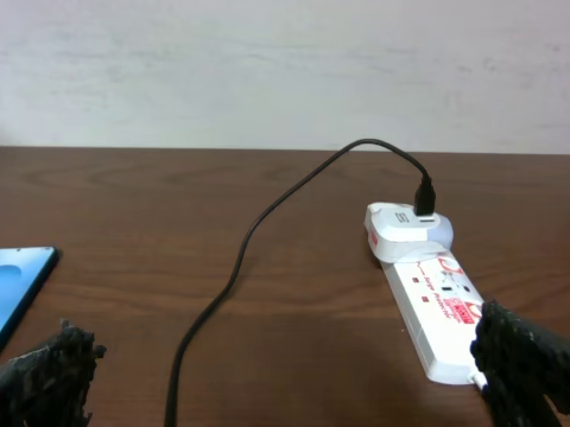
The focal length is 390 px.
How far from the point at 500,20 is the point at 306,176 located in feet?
1.11

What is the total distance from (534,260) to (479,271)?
0.222 feet

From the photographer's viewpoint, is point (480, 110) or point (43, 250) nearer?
point (43, 250)

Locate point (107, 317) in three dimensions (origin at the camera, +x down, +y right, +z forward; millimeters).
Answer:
(85, -146, 309)

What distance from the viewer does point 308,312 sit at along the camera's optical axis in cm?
32.4

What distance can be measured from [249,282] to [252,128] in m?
0.31

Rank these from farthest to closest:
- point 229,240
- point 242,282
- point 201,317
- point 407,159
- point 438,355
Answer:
1. point 407,159
2. point 229,240
3. point 242,282
4. point 201,317
5. point 438,355

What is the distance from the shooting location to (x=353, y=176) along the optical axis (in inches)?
21.30

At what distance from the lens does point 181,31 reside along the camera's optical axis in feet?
1.69

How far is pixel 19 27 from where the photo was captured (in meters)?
0.50

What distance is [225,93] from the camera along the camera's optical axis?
1.846 feet

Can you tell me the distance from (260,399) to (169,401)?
6.1 centimetres

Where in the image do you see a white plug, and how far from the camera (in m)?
(405,228), 0.337 m

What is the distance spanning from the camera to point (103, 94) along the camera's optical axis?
0.56 m

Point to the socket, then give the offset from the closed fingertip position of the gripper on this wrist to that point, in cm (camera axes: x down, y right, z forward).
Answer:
[434,295], offset (3.1, 12.2, 21.5)

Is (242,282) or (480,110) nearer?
(242,282)

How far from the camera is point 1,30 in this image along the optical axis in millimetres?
503

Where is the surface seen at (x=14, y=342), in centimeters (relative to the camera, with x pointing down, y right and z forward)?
(9.9, -20.8, 28.5)

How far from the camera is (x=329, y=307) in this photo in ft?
1.08
